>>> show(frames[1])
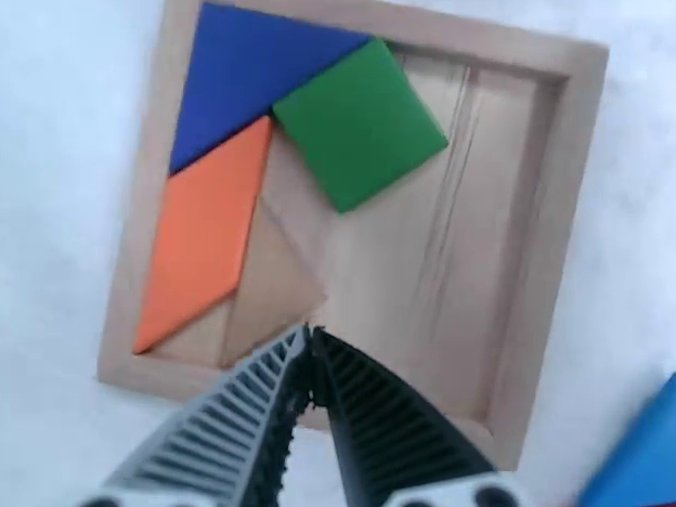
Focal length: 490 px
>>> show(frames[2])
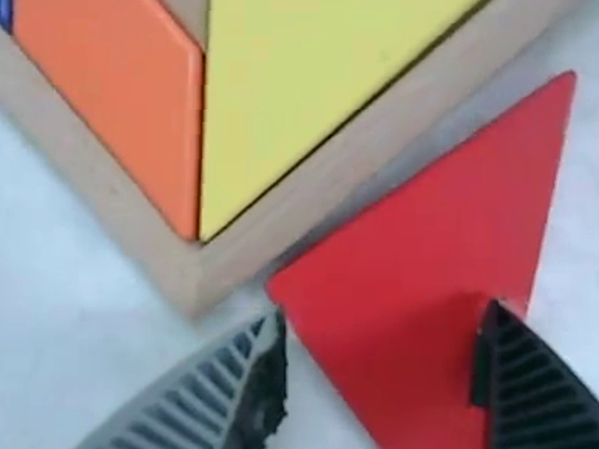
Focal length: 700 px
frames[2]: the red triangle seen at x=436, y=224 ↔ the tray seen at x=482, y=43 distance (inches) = 1.3
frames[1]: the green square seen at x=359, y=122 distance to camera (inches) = 5.9
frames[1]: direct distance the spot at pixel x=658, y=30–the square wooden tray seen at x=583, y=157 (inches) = 1.8
